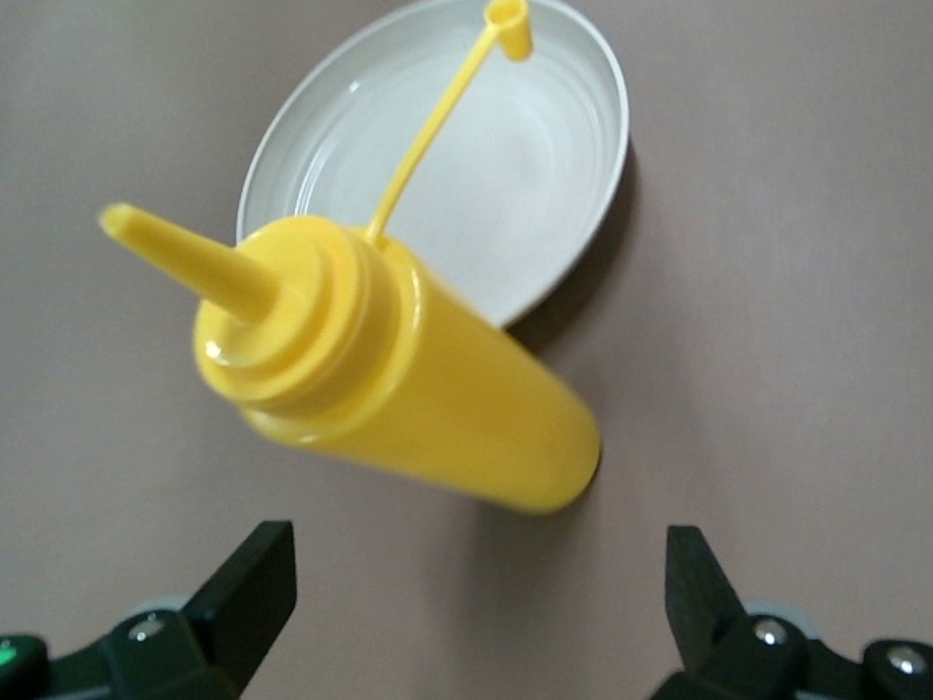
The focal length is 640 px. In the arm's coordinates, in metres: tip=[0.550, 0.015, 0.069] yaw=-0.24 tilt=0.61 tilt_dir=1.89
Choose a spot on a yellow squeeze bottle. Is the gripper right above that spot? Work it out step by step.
Yellow squeeze bottle: pixel (410, 381)
Where the gripper would land: (569, 547)
Offset right in the image: about 0.011 m (measured parallel to the ground, though from here the point appears left of the landing spot)
Offset up in the image: about 0.025 m
Image right, in the arm's axes = (cos(yaw), sin(yaw)) = (cos(-0.24), sin(-0.24)) = (0.971, -0.238)
Image up, in the arm's axes = (-sin(yaw), cos(yaw)) = (0.238, 0.971)
Move = offset right * image right + offset up * image up = 0.011 * (0.971, -0.238) + 0.025 * (0.238, 0.971) = (0.017, 0.022) m
New position = tip + move = (0.550, 0.015) + (0.017, 0.022) = (0.567, 0.037) m
Length of the move = sqrt(0.017^2 + 0.022^2) = 0.028 m
Lined up (within 0.02 m)? 0.028 >= 0.02, so no
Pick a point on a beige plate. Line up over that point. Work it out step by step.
Beige plate: pixel (492, 159)
Where the gripper would land: (569, 547)
Offset right in the image: about -0.028 m
Offset up in the image: about 0.170 m
Image right, in the arm's axes = (cos(yaw), sin(yaw)) = (cos(-0.24), sin(-0.24)) = (0.971, -0.238)
Image up, in the arm's axes = (-sin(yaw), cos(yaw)) = (0.238, 0.971)
Move = offset right * image right + offset up * image up = -0.028 * (0.971, -0.238) + 0.170 * (0.238, 0.971) = (0.013, 0.172) m
New position = tip + move = (0.550, 0.015) + (0.013, 0.172) = (0.563, 0.187) m
Length of the move = sqrt(0.013^2 + 0.172^2) = 0.172 m
Lined up before moving (within 0.02 m)? 0.172 >= 0.02, so no
